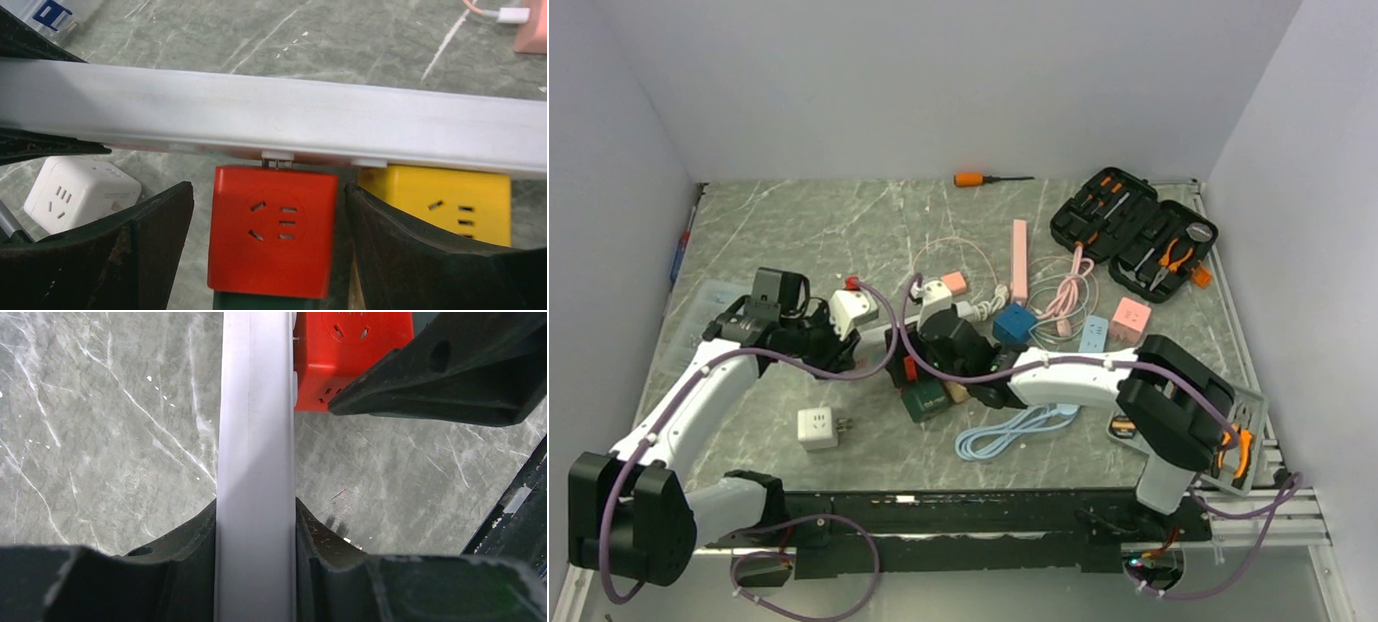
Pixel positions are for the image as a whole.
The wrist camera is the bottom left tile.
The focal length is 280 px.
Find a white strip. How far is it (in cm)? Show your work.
Position in the image: (256, 474)
Edges: (218, 467), (294, 467)
Size in pixels = 294 − 218 = 76 px
Actual size ≈ 2.9 cm
Distance = focal length × actual size / size in pixels = 280 × 2.9 / 76 = 10.7 cm
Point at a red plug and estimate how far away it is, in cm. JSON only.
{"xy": [351, 357], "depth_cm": 14.1}
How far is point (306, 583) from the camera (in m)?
0.081
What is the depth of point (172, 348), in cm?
23.5
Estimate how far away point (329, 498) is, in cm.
25.0
